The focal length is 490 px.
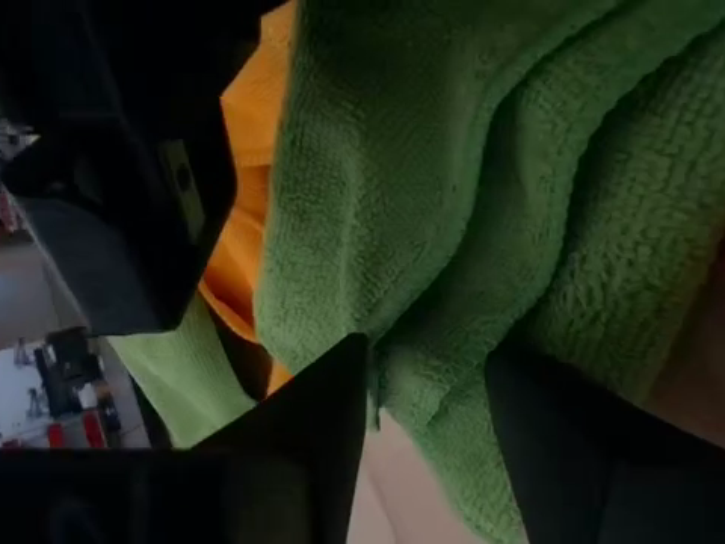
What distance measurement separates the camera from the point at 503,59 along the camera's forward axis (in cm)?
7.9

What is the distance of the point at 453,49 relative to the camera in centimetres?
9.0

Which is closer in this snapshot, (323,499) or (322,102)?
(323,499)

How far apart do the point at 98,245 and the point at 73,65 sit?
0.088ft

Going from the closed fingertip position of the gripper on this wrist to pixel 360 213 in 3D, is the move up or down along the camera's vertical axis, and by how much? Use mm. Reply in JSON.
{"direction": "up", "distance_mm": 33}

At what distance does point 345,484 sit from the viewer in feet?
0.273

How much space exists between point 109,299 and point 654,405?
0.103 metres

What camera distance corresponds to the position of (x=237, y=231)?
199mm

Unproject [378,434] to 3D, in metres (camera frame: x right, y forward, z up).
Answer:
(0.006, 0.172, -0.057)

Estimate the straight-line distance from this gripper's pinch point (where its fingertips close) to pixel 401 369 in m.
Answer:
0.009

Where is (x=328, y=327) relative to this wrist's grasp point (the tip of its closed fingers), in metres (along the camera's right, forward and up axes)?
(-0.025, 0.015, 0.006)

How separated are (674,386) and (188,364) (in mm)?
194

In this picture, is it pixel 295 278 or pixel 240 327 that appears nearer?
pixel 295 278

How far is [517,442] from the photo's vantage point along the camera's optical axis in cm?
8.8

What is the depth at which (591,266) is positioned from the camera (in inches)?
3.23

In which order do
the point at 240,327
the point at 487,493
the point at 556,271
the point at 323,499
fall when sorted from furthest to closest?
1. the point at 240,327
2. the point at 487,493
3. the point at 556,271
4. the point at 323,499

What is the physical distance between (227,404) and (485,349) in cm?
16.4

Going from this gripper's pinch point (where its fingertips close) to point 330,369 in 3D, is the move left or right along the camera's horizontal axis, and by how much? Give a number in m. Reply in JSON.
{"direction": "left", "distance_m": 0.022}

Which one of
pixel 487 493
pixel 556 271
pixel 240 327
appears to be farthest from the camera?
pixel 240 327

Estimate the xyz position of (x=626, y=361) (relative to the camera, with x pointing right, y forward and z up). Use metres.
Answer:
(0.047, 0.085, -0.016)

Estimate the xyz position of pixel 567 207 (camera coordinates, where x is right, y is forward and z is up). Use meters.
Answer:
(0.035, 0.081, 0.011)

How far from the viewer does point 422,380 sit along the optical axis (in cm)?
10.8

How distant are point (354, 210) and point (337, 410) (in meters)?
0.048

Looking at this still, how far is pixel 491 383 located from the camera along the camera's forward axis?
100 millimetres

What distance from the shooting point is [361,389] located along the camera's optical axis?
92 millimetres

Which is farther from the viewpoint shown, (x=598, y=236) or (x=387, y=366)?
(x=387, y=366)

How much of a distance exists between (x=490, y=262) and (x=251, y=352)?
0.531 ft
